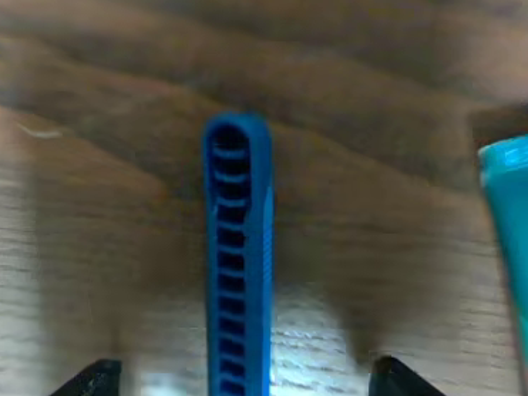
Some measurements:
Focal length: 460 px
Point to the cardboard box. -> not in frame
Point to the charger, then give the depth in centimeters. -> not found
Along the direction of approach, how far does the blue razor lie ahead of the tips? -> around 0.7 centimetres
